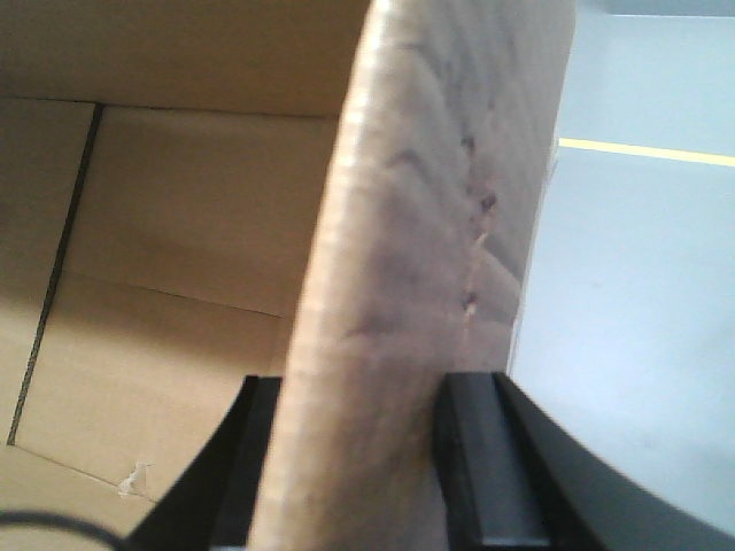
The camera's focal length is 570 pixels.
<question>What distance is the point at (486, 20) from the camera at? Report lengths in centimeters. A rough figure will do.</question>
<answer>Roughly 10 centimeters from the viewpoint.</answer>
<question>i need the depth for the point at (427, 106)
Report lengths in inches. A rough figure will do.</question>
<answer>Estimated at 3 inches.</answer>
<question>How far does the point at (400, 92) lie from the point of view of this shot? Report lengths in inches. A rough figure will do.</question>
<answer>I'd estimate 3 inches.</answer>
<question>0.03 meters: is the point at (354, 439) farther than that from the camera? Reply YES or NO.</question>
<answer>YES.</answer>
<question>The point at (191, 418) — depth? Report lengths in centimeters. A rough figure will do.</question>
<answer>Maybe 34 centimeters.</answer>
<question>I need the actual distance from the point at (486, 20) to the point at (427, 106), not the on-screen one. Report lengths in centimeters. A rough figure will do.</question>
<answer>Just about 3 centimeters.</answer>
